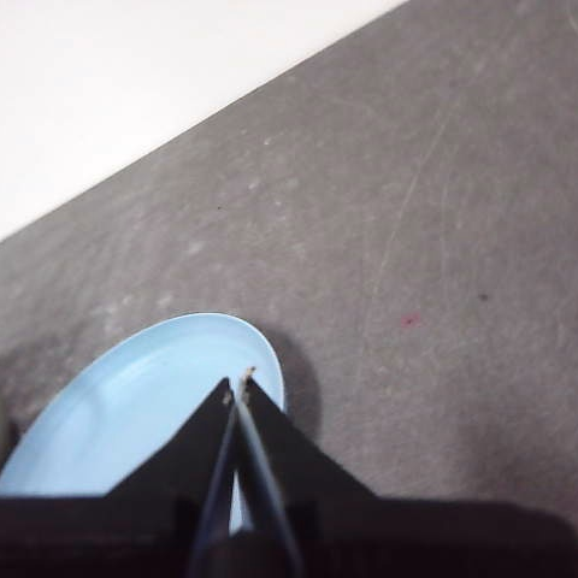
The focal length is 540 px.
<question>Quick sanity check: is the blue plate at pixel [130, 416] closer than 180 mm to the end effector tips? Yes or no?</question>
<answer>no</answer>
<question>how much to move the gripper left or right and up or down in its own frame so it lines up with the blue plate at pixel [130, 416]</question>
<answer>left 69 mm, then down 133 mm</answer>
